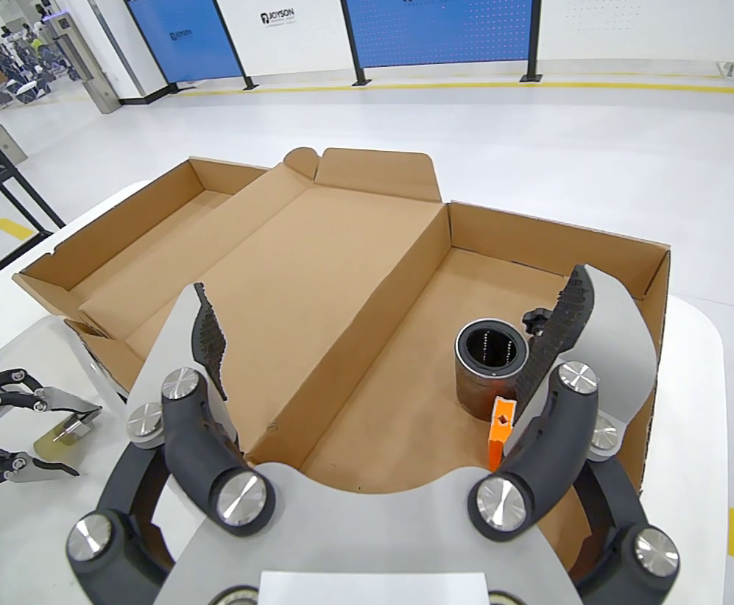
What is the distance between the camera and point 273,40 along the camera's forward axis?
3008 millimetres

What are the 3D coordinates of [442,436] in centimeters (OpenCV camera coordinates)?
(5.6, 11.0, 29.3)

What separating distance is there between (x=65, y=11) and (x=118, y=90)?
923 millimetres

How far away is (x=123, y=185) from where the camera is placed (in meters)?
2.511

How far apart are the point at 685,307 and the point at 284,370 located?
0.391m

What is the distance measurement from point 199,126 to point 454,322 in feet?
11.161

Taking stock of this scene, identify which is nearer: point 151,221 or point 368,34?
point 151,221

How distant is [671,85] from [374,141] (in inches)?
72.10

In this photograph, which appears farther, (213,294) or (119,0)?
(119,0)

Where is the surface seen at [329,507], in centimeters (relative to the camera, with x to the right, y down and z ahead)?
(-0.7, 3.5, 6.5)

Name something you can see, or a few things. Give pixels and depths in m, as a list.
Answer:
- box (349, 296): 0.327 m

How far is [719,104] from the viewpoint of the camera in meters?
1.607

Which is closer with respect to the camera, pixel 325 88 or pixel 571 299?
pixel 571 299

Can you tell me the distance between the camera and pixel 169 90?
4.122 meters

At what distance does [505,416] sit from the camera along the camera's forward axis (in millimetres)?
238

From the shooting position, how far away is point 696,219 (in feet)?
3.866

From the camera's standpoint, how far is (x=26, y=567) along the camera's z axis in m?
0.296

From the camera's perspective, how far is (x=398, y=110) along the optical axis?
231.6 cm
